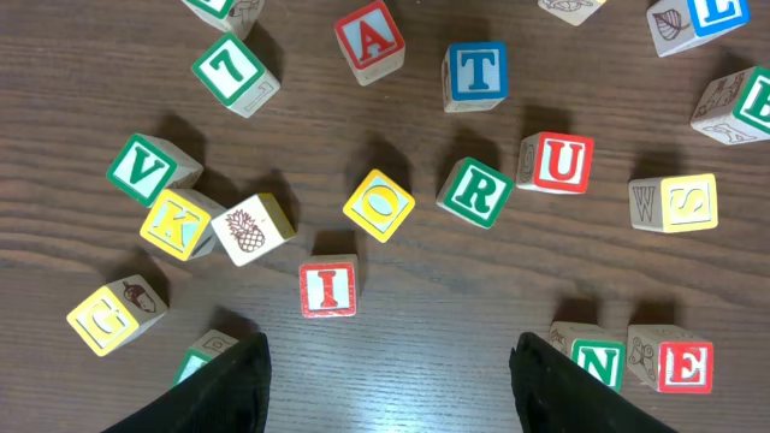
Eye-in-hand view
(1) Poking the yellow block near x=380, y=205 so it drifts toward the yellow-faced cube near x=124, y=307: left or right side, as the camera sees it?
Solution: Right.
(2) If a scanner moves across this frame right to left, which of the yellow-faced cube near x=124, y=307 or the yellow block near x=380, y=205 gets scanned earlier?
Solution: The yellow block.
